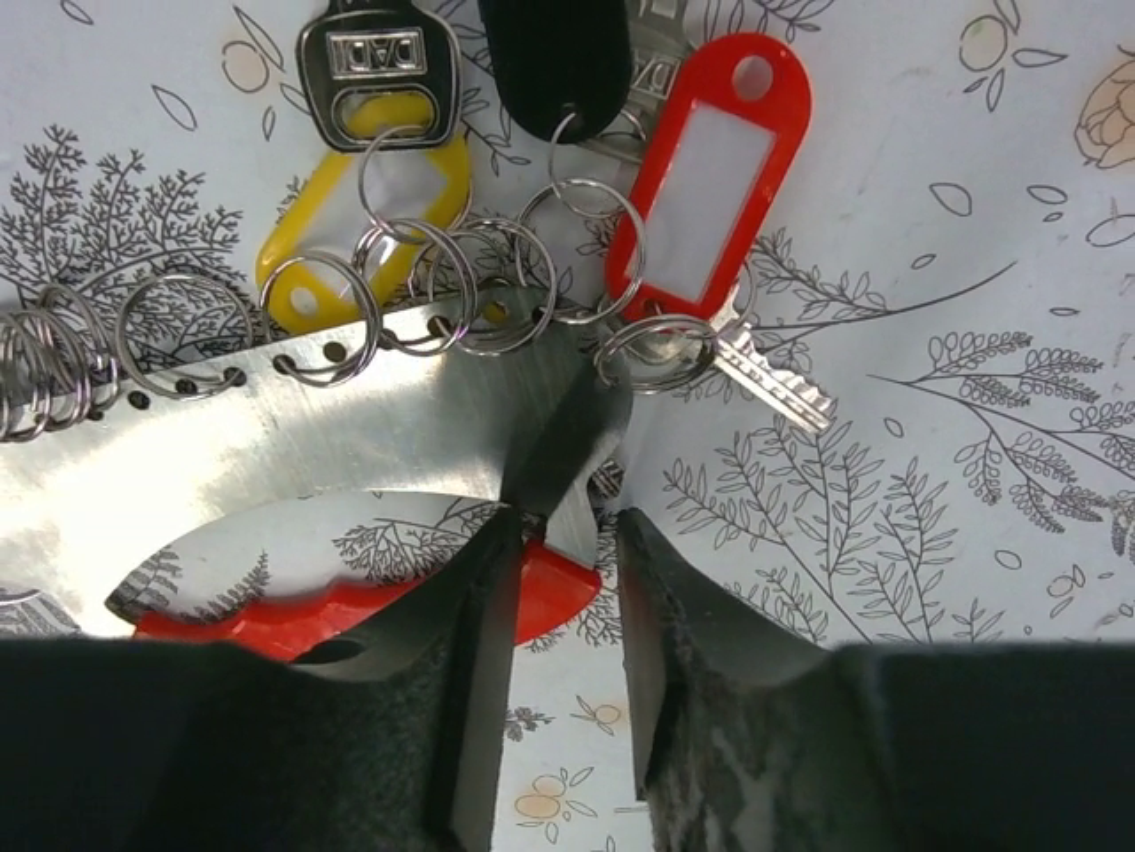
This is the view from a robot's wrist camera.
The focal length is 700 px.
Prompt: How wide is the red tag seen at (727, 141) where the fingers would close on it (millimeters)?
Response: 22

